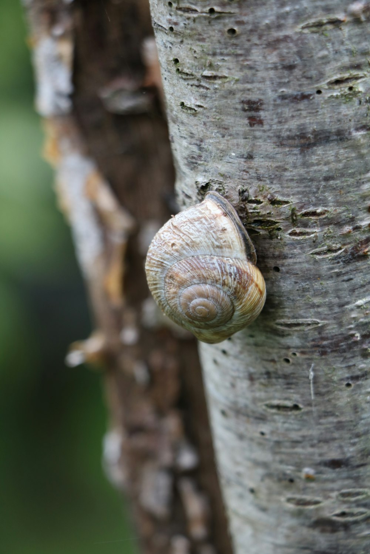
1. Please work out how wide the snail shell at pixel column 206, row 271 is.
2.1 centimetres
